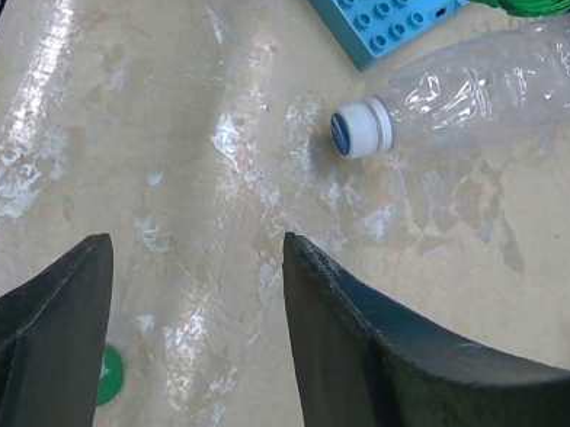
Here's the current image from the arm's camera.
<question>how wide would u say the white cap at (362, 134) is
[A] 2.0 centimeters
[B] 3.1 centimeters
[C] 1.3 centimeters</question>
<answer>[B] 3.1 centimeters</answer>
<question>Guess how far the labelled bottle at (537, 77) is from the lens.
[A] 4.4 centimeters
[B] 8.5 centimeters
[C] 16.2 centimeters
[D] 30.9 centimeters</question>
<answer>[D] 30.9 centimeters</answer>
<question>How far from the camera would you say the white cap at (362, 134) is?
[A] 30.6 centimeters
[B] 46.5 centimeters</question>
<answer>[A] 30.6 centimeters</answer>
